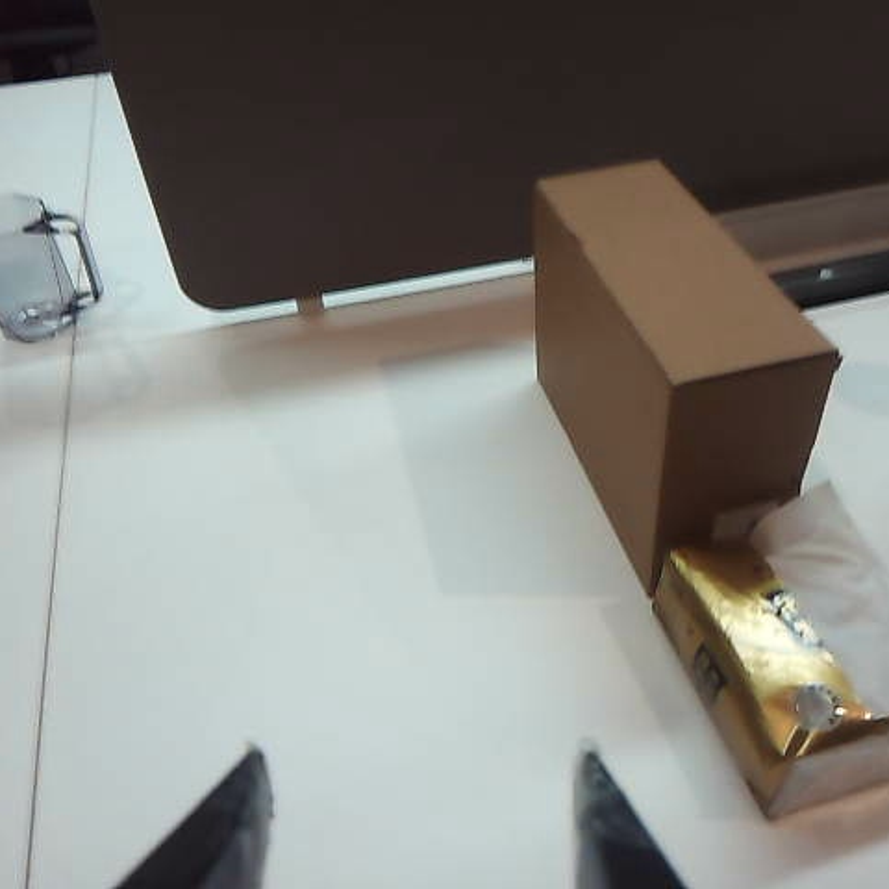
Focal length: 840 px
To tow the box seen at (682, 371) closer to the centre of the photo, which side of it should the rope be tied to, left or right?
left

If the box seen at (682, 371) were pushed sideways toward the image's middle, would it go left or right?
left

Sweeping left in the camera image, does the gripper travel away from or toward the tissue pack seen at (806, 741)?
away from

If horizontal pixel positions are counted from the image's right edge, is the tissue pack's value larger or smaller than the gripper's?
smaller

